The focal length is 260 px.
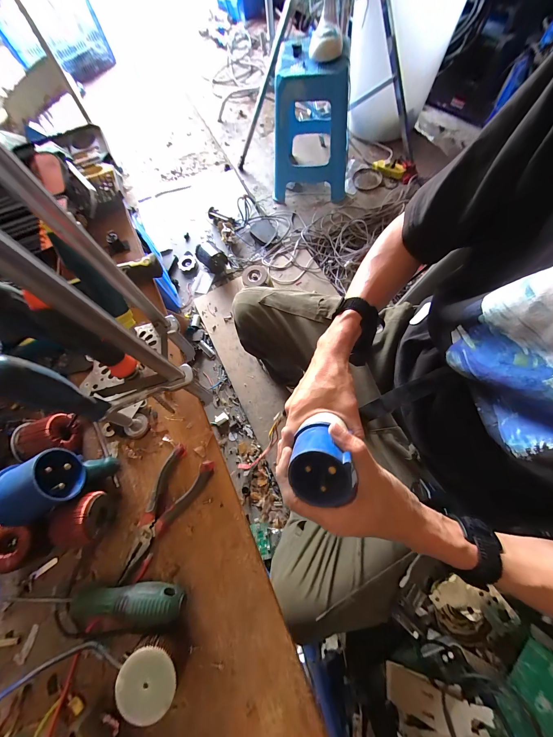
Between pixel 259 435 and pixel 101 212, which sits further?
pixel 259 435

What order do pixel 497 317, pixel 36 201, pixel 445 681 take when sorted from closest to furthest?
pixel 36 201, pixel 497 317, pixel 445 681

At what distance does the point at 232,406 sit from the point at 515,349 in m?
0.947

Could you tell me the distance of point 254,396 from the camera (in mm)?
1071

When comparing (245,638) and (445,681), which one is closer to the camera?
(245,638)

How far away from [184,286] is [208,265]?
17.8 centimetres

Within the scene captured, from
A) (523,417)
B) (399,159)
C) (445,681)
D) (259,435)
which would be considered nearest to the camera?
(523,417)

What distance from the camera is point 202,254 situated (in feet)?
4.154

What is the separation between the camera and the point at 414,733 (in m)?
0.408

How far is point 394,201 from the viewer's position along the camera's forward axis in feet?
4.382

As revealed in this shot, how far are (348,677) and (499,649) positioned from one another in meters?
0.271

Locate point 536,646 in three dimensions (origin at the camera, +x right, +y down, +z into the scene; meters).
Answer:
(0.386, 0.413, 0.386)

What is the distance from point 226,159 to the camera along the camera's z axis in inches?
65.19

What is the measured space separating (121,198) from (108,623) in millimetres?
624

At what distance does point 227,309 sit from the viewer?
1.226 metres

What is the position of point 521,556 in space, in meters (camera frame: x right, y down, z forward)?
(0.231, 0.178, 0.245)

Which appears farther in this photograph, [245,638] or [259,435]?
[259,435]

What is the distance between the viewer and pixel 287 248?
1.292 metres

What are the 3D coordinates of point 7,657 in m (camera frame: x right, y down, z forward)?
(-0.282, 0.303, 0.272)

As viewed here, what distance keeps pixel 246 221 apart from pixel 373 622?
1589mm

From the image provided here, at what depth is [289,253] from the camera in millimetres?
1284

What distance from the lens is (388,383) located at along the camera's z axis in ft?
1.613

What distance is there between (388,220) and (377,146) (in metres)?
0.514
